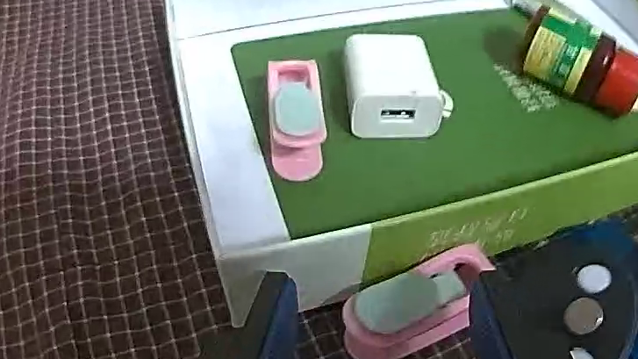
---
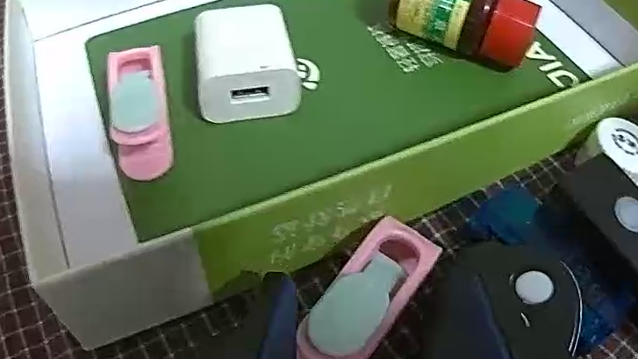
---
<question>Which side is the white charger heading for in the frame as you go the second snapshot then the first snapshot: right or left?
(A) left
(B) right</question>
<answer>B</answer>
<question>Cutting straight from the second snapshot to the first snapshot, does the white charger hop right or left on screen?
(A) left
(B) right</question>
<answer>B</answer>
